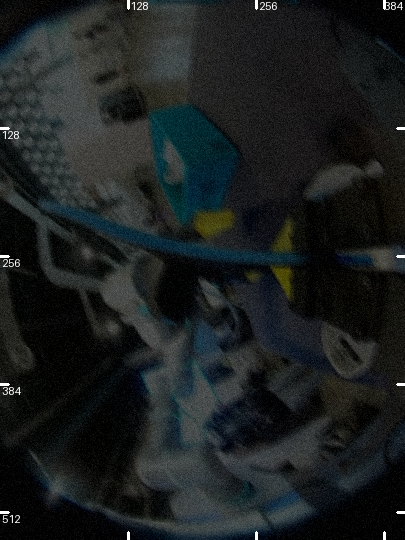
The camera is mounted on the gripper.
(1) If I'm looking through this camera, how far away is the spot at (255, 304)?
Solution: Approximately 2 ft
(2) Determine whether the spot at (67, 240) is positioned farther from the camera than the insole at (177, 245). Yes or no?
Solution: Yes
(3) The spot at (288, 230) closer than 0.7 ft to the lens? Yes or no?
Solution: Yes
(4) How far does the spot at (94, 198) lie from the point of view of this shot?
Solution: Approximately 19 ft
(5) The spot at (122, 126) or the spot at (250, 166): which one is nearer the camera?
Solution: The spot at (250, 166)
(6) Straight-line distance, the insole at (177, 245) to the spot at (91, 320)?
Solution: Approximately 23 ft
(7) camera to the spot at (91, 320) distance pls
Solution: Approximately 17 ft
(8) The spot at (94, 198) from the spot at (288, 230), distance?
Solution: Approximately 26 ft
